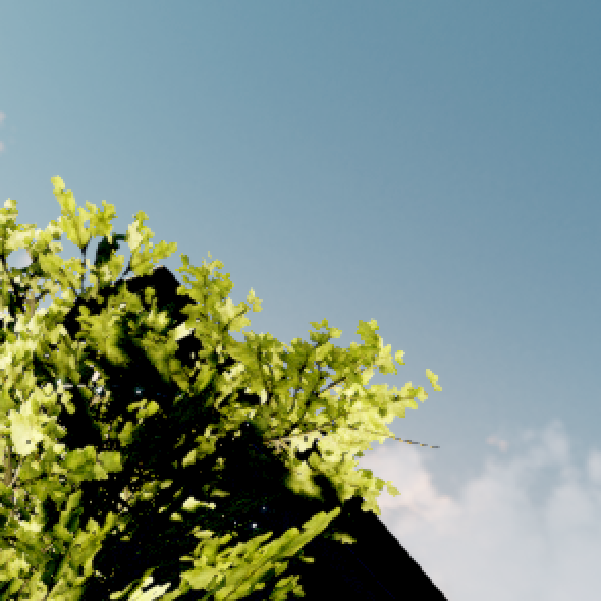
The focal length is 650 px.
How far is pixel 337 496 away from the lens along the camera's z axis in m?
5.75

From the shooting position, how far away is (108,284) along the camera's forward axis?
7.04m

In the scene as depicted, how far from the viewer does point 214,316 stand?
5.50 m

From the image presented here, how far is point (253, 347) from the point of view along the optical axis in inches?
217

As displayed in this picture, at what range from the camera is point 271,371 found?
5.54m

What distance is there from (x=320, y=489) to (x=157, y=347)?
1899mm

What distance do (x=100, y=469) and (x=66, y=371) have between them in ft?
7.02

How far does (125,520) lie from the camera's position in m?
6.97

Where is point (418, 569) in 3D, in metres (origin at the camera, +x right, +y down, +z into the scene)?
(2.86, 6.64, 16.32)

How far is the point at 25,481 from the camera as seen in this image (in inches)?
169

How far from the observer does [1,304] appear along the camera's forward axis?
693 centimetres

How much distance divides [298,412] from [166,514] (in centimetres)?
235

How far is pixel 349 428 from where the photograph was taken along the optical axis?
218 inches

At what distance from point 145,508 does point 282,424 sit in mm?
2395

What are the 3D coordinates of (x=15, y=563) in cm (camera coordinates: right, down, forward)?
(-252, 232, 568)

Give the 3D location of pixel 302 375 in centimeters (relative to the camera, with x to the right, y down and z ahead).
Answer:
(0, 64, 549)
